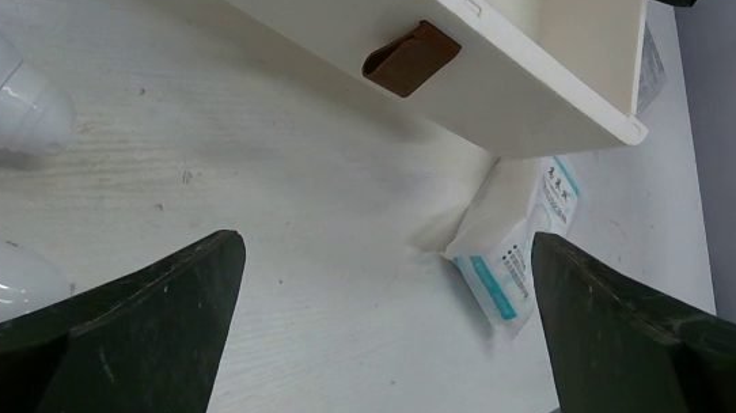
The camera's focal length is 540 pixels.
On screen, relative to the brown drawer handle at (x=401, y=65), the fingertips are lower.
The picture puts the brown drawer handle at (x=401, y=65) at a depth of 0.208 m.
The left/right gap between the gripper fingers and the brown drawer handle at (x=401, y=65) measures 0.004 m to the right.
